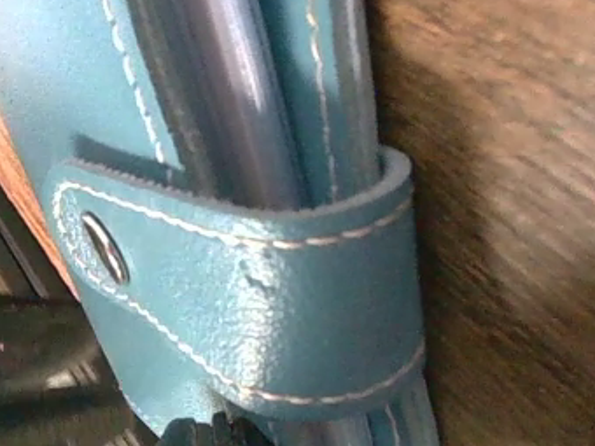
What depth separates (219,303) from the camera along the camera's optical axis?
0.215 ft

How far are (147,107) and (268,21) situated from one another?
0.014 meters

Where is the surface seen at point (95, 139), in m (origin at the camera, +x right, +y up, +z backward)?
(-0.025, 0.010, -0.082)

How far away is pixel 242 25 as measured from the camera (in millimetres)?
61

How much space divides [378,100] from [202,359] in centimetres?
3.4

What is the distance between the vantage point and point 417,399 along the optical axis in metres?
0.078

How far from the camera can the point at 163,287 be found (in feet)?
0.251

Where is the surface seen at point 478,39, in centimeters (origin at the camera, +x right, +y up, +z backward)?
(1.3, 1.4, -5.3)

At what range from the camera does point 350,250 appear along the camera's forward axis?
5.8 cm

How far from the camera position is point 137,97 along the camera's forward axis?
6.6 centimetres

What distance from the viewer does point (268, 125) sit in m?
0.066

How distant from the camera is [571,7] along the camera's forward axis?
0.046 meters

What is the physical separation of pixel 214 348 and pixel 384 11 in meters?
0.037

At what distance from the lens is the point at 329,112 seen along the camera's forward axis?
0.062 metres

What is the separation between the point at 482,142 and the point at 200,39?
26 millimetres

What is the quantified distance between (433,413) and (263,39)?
47 mm

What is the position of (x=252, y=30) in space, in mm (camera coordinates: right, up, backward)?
(-4, 18, -62)

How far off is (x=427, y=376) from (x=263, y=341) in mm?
26
